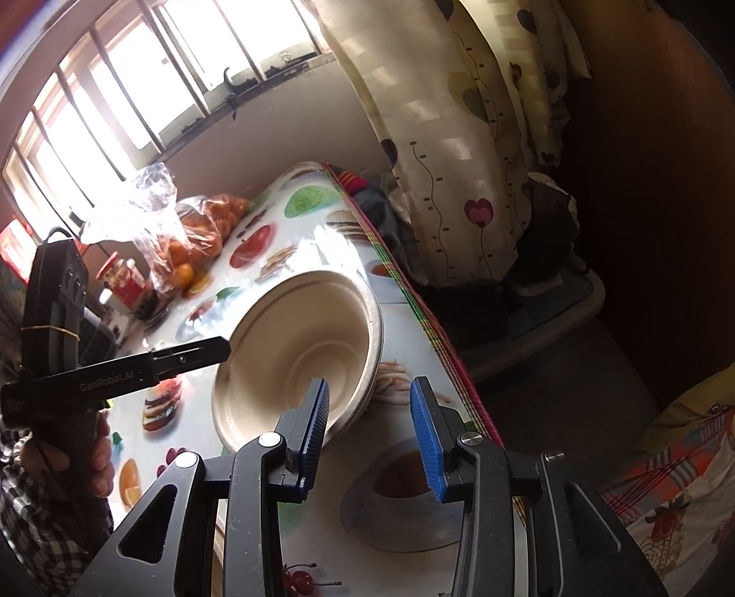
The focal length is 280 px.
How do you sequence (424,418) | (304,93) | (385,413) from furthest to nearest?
1. (304,93)
2. (385,413)
3. (424,418)

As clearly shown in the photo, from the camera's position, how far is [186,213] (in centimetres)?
40.4

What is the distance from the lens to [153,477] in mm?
199

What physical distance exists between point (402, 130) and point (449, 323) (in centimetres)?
34.3

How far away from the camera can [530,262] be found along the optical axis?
47.6 cm

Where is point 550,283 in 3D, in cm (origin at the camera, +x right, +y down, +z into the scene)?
(38.5, -5.9, 50.2)

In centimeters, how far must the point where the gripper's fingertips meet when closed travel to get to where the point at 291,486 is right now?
7.2

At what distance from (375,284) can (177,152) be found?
59.7 centimetres

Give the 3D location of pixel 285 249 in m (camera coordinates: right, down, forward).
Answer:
(-0.099, -0.075, 0.326)

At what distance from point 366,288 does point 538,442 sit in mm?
736

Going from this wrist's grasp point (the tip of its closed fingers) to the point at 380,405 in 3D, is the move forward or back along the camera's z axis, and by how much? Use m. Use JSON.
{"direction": "forward", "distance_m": 0.040}

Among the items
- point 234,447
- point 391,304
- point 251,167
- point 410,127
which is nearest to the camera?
point 234,447

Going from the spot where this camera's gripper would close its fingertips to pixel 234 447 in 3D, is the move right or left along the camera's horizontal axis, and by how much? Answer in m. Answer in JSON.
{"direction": "left", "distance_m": 0.076}

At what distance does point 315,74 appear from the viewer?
0.43m

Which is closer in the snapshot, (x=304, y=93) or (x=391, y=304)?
(x=391, y=304)

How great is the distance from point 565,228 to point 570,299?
15.9cm

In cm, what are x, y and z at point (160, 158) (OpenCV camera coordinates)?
(-48.7, -36.2, 45.8)

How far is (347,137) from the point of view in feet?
1.78

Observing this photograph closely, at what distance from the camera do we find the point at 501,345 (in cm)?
50.0

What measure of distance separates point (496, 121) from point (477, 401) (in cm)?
34.8

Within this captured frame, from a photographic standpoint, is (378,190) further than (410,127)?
Yes

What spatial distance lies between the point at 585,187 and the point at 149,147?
1.10 m

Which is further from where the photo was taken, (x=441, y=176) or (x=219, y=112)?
(x=219, y=112)

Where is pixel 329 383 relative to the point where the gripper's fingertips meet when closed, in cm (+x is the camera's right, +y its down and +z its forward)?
(-2.7, 1.3, 6.1)

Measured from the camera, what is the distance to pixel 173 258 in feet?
1.25

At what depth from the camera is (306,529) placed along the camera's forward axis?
135mm

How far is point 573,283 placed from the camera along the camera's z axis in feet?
1.65
